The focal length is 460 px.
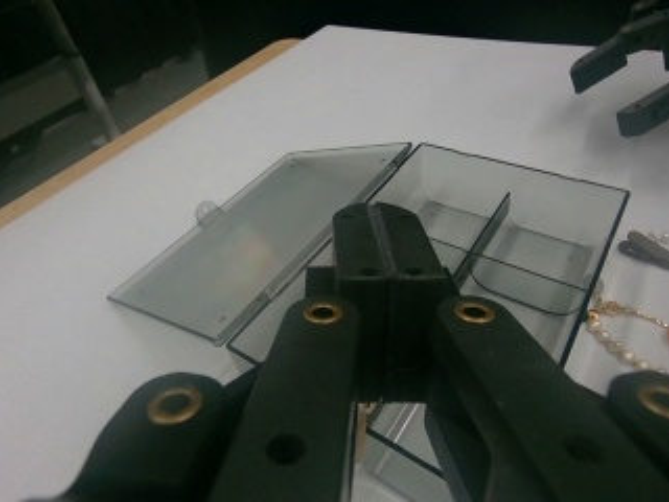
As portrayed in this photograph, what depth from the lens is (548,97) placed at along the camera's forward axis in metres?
0.415

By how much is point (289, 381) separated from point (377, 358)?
0.093 ft

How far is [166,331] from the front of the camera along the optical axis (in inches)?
10.45

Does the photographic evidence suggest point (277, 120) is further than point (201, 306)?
Yes

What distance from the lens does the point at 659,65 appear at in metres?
0.433

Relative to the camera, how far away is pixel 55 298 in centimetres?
29.8

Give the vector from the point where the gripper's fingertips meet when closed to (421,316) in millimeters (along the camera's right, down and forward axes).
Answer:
(4, 10, -28)

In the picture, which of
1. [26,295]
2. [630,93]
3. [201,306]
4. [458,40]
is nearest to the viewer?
[201,306]

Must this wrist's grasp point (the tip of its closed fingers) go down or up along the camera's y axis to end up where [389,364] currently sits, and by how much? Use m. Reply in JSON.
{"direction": "down", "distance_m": 0.019}

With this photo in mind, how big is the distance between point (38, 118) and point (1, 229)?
5.472 feet

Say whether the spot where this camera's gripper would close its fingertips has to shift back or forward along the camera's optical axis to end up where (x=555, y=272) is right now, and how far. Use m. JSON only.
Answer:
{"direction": "forward", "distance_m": 0.146}

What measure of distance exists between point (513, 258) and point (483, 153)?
12.1 centimetres

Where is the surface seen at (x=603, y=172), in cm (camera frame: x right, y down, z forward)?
(19.4, -5.7, 32.3)

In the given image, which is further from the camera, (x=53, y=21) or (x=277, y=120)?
(x=53, y=21)

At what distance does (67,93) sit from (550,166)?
196.2 centimetres

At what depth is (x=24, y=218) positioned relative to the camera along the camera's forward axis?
0.375 m

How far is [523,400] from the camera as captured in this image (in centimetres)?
5.7

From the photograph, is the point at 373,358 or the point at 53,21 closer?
the point at 373,358

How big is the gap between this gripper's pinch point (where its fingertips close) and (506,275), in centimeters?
17.4

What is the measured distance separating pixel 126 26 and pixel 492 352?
7.555ft

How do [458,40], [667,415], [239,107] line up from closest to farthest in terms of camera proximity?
[667,415] → [239,107] → [458,40]

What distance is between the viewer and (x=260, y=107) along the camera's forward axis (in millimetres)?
471

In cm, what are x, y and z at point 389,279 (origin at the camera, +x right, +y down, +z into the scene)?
(1.0, 0.5, 8.2)

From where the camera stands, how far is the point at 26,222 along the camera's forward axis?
1.210ft

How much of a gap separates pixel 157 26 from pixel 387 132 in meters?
2.087

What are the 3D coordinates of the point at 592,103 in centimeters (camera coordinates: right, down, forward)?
(22.9, -13.1, 39.6)

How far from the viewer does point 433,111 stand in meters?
0.421
